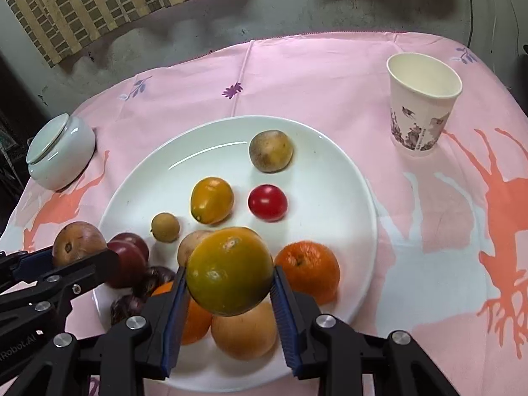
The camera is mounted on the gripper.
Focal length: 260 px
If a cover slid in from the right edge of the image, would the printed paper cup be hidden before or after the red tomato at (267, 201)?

before

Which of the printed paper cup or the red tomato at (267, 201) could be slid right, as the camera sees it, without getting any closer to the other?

the printed paper cup

